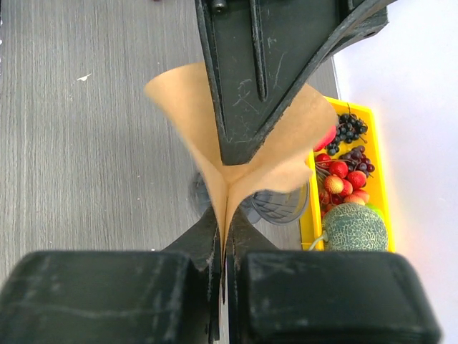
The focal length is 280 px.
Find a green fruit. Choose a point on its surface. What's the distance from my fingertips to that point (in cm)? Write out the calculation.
Where the fingertips would meet: pixel (224, 205), depth ≈ 14.9 cm
Green fruit: pixel (353, 227), depth ≈ 47.2 cm
Forward = object depth − fingertip depth = 47.2 − 14.9 = 32.3 cm
Right of the fingertips ≈ 21.2 cm
Down from the fingertips ≈ 7.6 cm
Distance = √(forward² + right² + down²) = √(32.3² + 21.2² + 7.6²) = 39.4 cm
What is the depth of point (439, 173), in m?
0.574
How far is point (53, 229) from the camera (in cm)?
36.3
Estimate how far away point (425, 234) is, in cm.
59.6
